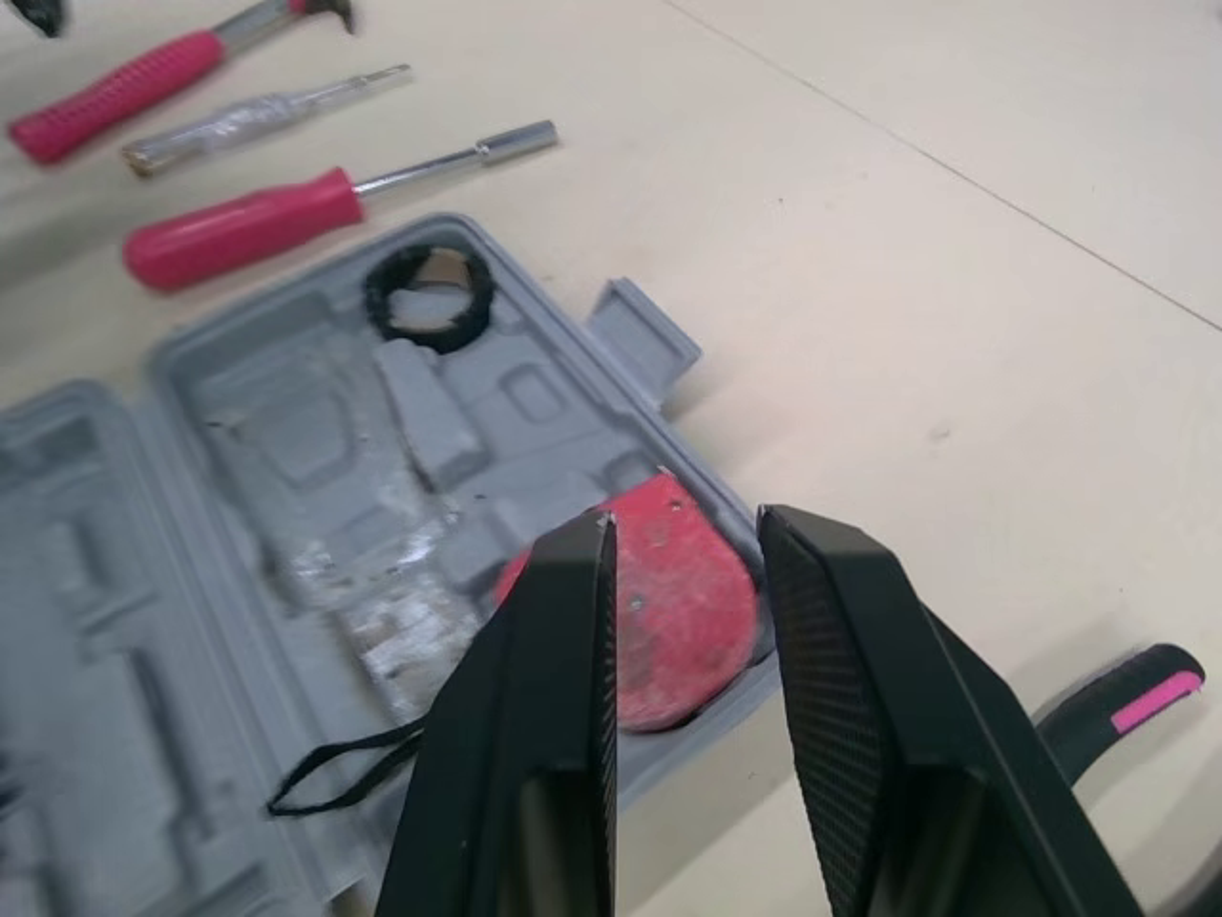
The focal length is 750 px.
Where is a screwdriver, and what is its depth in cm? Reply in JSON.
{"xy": [176, 253], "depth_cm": 27.8}
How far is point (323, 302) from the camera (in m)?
0.264
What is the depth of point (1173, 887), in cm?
17.2
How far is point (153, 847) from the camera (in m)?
0.167
